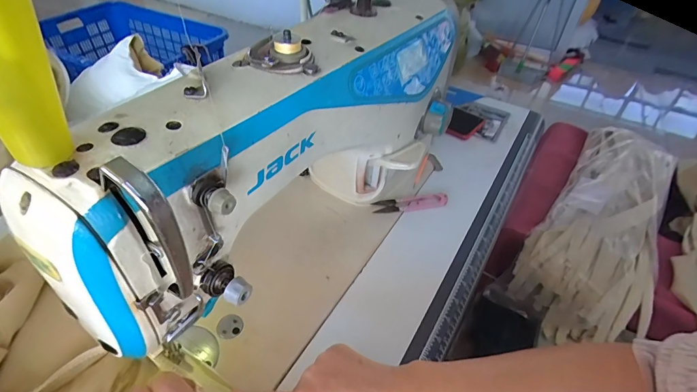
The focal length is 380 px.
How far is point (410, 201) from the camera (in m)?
0.497
